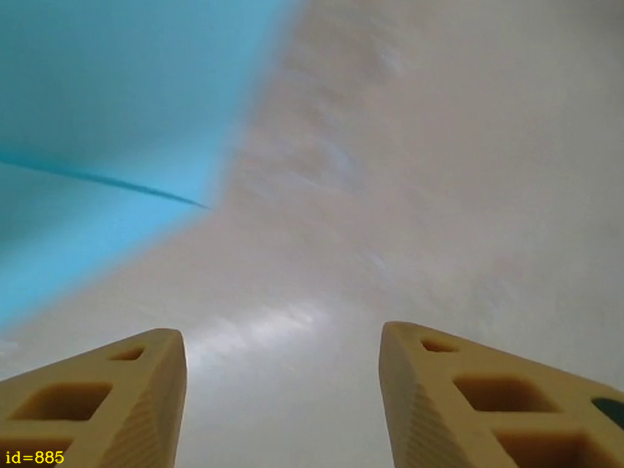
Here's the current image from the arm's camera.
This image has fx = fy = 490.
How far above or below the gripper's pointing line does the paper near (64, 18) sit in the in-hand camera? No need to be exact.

That's 5 centimetres up, gripper frame.

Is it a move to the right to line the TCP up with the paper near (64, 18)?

No

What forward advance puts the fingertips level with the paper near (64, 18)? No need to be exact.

Approximately 6 centimetres.

